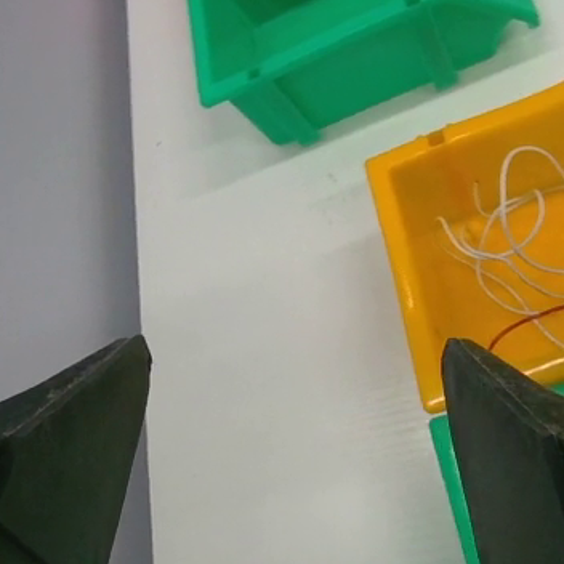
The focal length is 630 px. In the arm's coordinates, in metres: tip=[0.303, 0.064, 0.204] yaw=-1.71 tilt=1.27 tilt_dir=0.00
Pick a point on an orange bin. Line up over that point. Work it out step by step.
Orange bin: pixel (402, 273)
Spot straight below the gripper: (423, 409)
Error right in the picture ~ -0.005 m
Error up in the picture ~ 0.057 m
Picture right, in the arm's axes = (cos(yaw), sin(yaw)) = (cos(-1.71), sin(-1.71)) = (-0.139, -0.990)
Picture up, in the arm's axes = (-sin(yaw), cos(yaw)) = (0.990, -0.139)
Move = error right * picture right + error up * picture up = -0.005 * (-0.139, -0.990) + 0.057 * (0.990, -0.139) = (0.057, -0.003) m
New position = tip + move = (0.303, 0.064) + (0.057, -0.003) = (0.360, 0.061) m
Distance to move = sqrt(0.057**2 + (-0.003)**2) = 0.057 m
Lined up already (within 0.02 m)? 0.057 >= 0.02, so no
